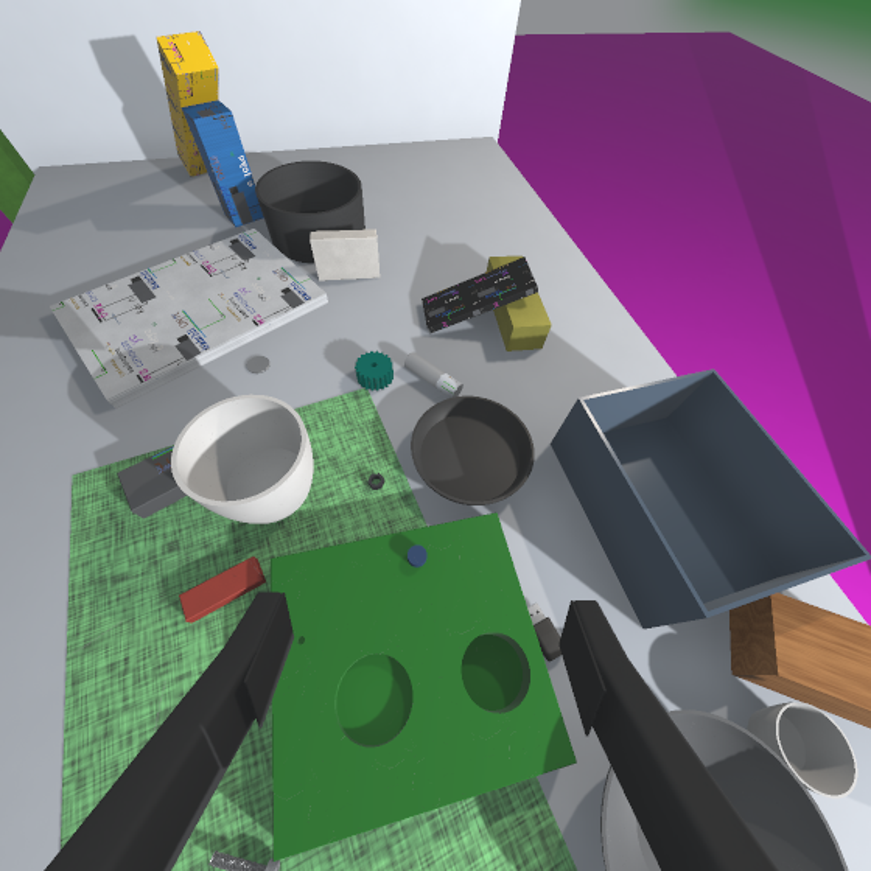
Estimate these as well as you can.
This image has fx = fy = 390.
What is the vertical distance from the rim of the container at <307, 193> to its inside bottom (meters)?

0.06

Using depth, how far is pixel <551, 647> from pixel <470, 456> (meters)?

0.16

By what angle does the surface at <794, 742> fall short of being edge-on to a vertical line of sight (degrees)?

88

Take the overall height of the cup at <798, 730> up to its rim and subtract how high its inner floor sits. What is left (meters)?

0.03

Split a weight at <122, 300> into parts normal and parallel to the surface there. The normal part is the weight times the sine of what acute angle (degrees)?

90

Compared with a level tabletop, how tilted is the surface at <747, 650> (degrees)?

90

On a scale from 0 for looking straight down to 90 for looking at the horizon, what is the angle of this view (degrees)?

31

